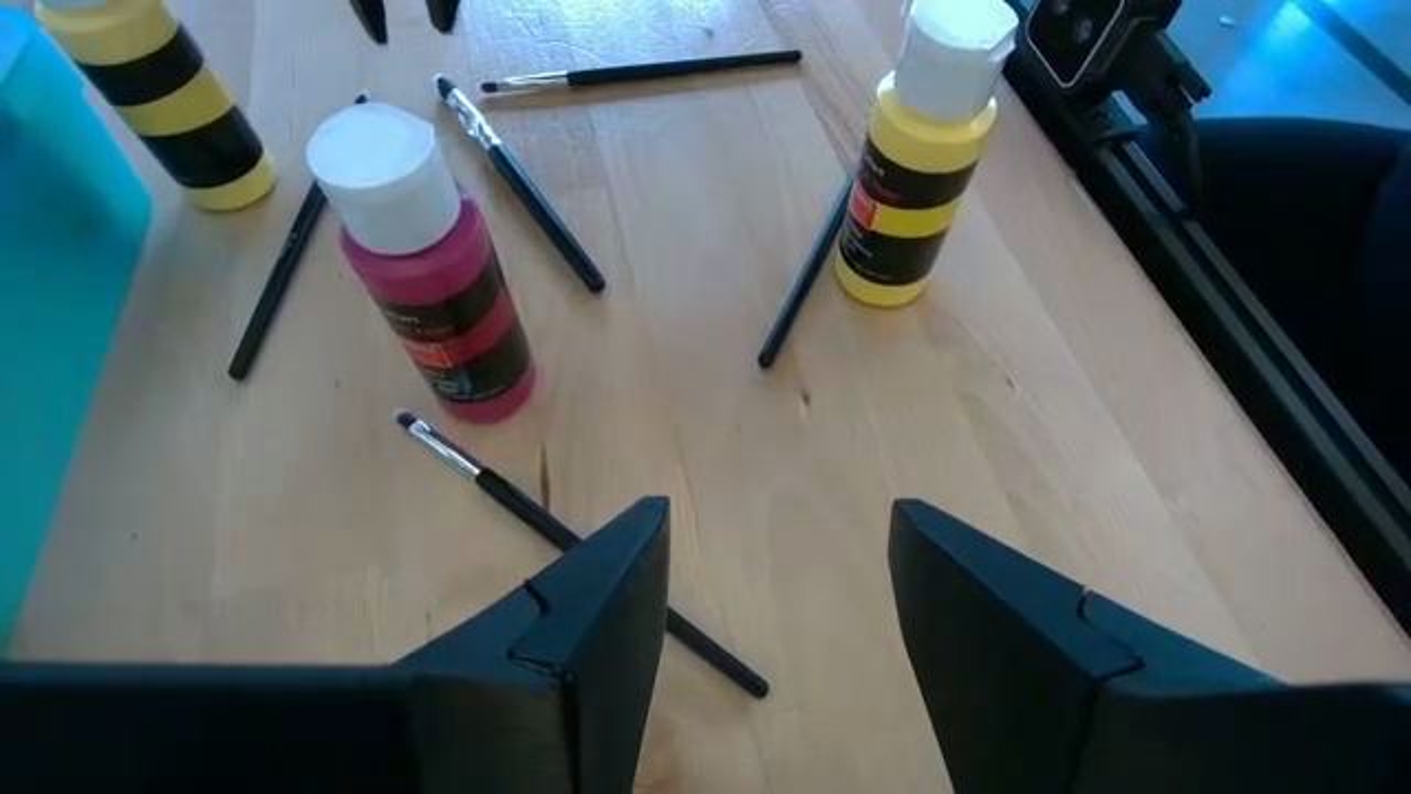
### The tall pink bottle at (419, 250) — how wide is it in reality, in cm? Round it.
3 cm

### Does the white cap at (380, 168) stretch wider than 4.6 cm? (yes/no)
No

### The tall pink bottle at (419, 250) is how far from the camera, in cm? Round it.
16 cm

